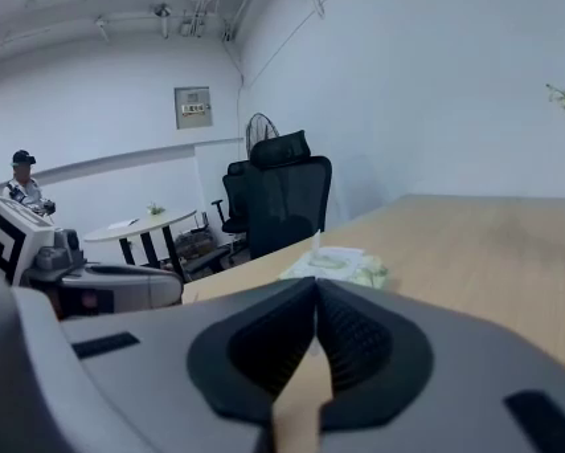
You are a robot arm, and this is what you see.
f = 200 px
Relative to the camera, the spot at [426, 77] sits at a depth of 553mm.
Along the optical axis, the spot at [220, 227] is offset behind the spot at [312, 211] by 1774mm.
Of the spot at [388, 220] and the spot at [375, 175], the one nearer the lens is the spot at [388, 220].
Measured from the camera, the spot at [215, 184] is 2575mm away.
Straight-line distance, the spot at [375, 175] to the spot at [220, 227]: 2183mm.
